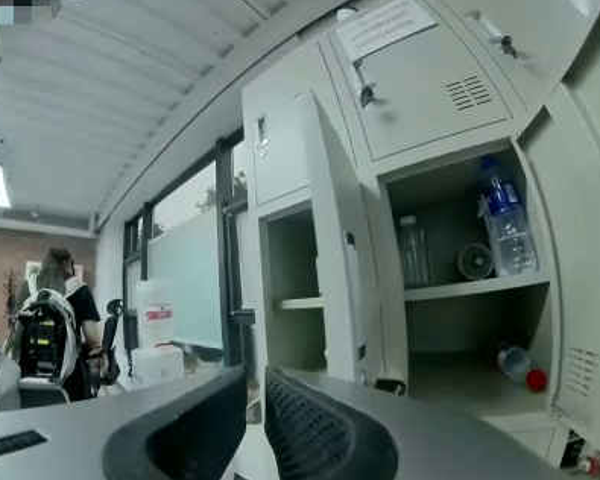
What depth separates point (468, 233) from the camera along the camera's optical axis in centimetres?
60.0

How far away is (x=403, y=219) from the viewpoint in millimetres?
599

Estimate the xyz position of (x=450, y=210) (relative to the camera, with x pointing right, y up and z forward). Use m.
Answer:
(0.431, 0.088, 0.619)

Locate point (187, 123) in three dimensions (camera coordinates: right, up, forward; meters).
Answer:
(-0.939, 1.037, 1.743)

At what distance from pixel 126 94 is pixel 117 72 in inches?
10.02

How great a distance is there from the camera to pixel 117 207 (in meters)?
2.794

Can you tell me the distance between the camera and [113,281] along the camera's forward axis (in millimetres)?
2926

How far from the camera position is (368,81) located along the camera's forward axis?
455 mm

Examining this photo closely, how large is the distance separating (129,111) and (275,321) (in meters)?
2.342

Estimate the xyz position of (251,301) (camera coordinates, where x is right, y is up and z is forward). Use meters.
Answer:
(-0.352, -0.455, 1.622)

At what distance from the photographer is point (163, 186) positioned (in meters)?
2.564

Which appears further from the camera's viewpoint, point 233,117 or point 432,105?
point 233,117

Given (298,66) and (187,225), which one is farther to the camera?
(187,225)

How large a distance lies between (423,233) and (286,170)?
1.246 ft

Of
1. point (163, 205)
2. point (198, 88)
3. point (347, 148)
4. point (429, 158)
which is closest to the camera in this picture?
point (429, 158)

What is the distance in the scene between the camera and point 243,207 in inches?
67.52

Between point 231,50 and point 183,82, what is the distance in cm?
49.6

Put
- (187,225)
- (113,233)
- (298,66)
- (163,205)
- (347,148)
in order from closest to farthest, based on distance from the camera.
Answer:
(347,148) < (298,66) < (187,225) < (163,205) < (113,233)

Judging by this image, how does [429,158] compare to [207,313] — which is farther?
[207,313]

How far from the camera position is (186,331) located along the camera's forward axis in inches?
79.79

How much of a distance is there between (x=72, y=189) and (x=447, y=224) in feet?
13.630

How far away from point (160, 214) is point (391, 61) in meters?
3.052

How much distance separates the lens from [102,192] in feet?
8.859
